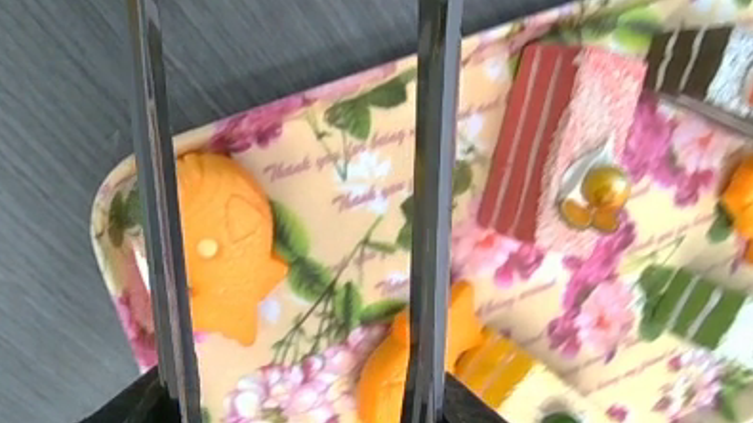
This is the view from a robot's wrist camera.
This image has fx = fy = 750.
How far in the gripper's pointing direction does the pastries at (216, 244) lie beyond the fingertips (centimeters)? The pastries at (216, 244) is 6.9cm ahead.
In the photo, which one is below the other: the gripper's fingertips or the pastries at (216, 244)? The gripper's fingertips appear below the pastries at (216, 244) in the photo.
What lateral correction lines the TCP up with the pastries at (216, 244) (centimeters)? 2.7cm left.
